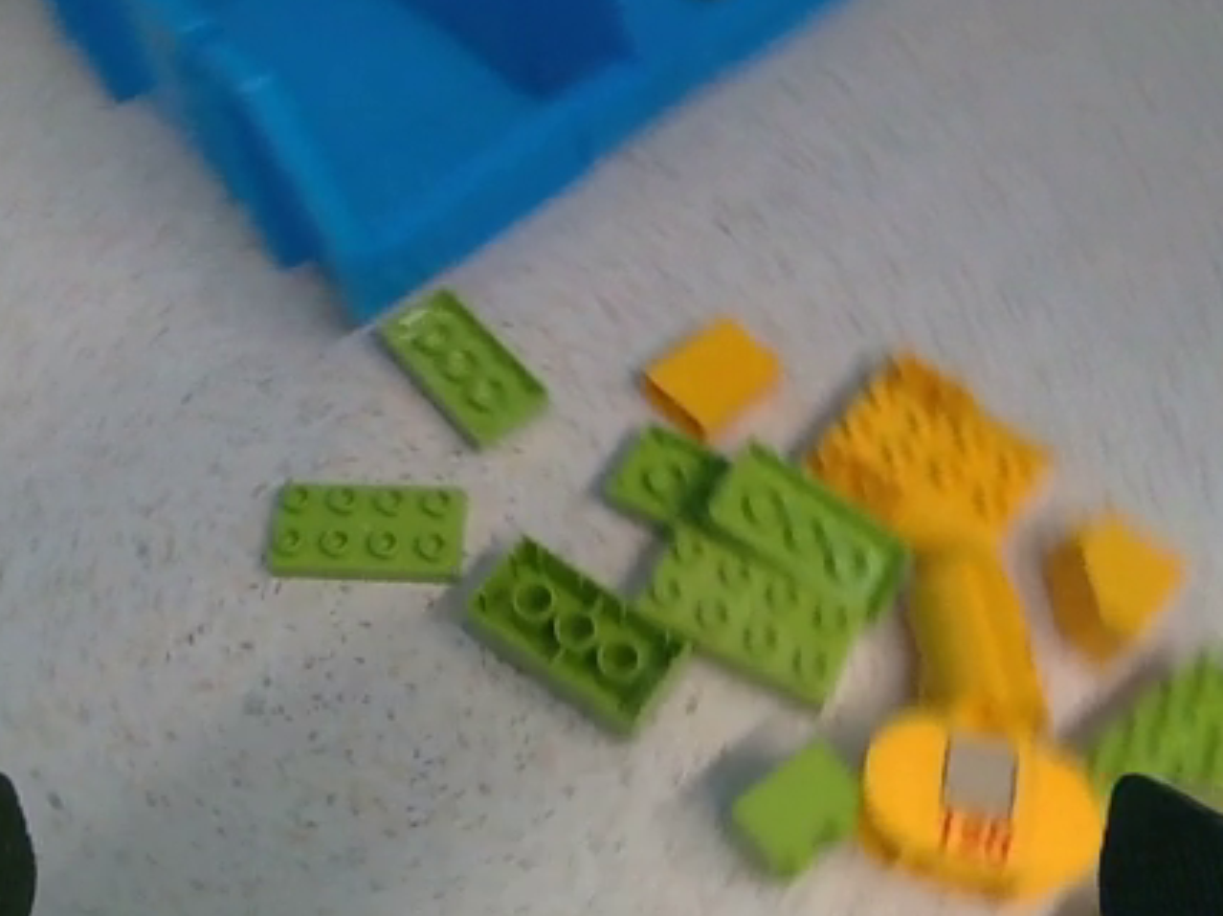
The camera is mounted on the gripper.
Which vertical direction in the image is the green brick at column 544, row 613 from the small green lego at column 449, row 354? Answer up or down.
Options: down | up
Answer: down
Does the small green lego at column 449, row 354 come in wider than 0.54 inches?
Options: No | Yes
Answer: Yes
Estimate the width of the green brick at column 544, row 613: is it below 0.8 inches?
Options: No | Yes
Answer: No
